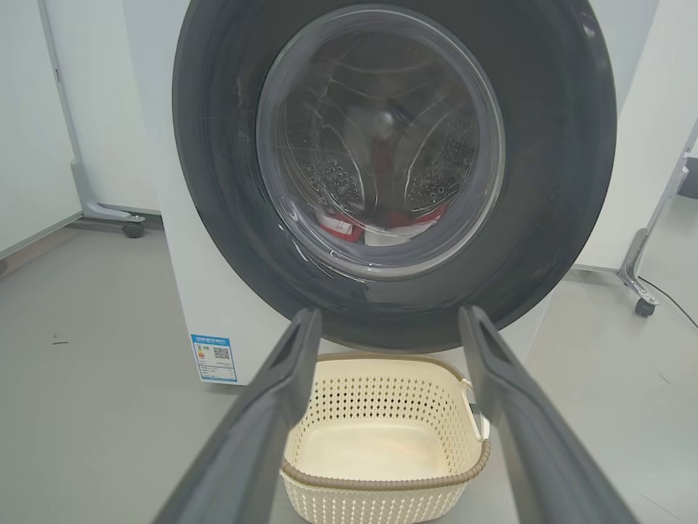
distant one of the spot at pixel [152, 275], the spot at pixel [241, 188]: the spot at pixel [152, 275]
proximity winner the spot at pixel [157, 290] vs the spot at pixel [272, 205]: the spot at pixel [272, 205]
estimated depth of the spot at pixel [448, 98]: 31.5 centimetres
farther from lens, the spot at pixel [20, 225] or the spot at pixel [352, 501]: the spot at pixel [20, 225]
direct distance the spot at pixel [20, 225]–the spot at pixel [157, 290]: 31.2 centimetres
